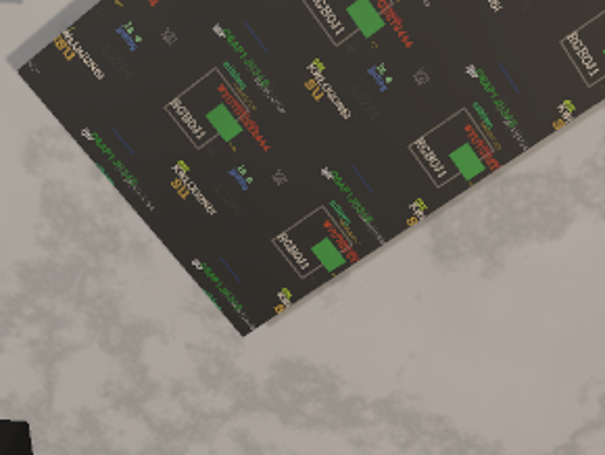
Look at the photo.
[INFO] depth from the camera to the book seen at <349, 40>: 13.6 inches
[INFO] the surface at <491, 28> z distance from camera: 13.4 inches
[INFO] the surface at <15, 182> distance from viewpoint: 15.7 inches
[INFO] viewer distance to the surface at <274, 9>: 13.6 inches
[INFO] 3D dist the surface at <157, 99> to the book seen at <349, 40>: 3.1 inches
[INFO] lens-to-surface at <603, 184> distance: 14.8 inches
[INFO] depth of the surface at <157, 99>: 14.2 inches
